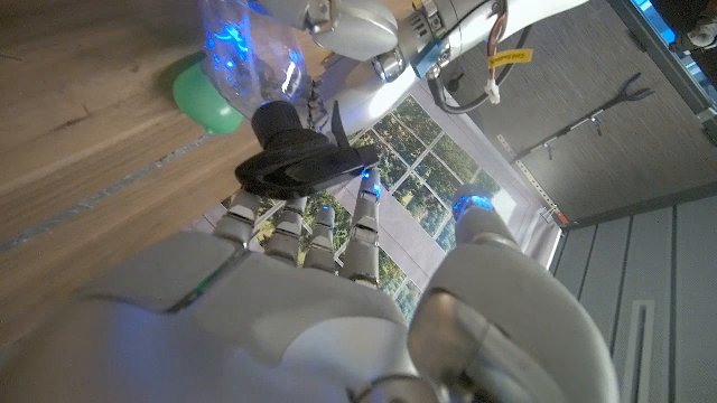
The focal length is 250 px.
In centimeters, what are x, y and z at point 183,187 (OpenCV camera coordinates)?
(-41.8, -4.9, 58.2)

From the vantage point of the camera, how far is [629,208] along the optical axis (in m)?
1.717

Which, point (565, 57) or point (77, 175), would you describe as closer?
point (77, 175)

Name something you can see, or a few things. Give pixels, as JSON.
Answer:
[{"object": "bottle", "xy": [241, 50]}]

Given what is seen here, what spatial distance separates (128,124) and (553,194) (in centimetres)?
242.4

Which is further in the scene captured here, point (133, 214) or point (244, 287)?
point (133, 214)

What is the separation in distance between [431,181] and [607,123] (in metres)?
1.411

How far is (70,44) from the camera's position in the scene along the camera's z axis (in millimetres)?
237

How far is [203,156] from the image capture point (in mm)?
565

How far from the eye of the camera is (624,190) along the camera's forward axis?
1.711 m

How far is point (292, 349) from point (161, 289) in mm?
32

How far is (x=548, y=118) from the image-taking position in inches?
68.17

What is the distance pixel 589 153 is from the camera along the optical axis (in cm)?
171.0

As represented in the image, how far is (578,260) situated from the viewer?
5.475 feet

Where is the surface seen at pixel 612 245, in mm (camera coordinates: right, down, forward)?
(1570, 206, 1579)

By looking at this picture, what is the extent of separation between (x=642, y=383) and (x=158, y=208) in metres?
1.776

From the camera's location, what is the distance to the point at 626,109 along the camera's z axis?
4.956 ft

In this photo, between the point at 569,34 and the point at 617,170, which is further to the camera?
the point at 617,170
